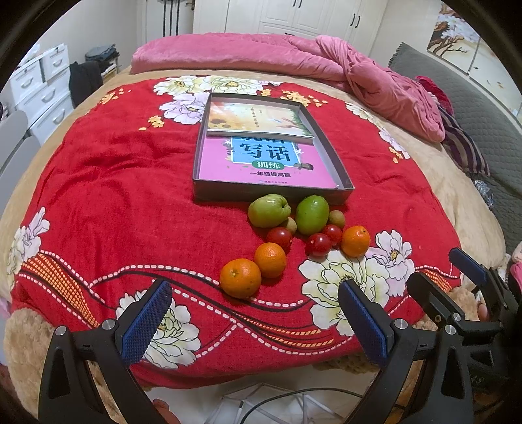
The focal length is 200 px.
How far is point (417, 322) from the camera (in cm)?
22.4
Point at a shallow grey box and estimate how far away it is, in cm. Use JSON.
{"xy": [207, 190], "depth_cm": 23.9}
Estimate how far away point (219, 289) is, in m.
0.199
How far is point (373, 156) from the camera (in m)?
0.384
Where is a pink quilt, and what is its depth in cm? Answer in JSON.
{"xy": [327, 59], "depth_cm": 63.6}
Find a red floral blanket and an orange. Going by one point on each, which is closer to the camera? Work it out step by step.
Red floral blanket: at (113, 219), depth ≈ 20.8 cm
Orange: at (240, 277), depth ≈ 18.6 cm
Depths: 18.6 < 20.8
Answer: orange
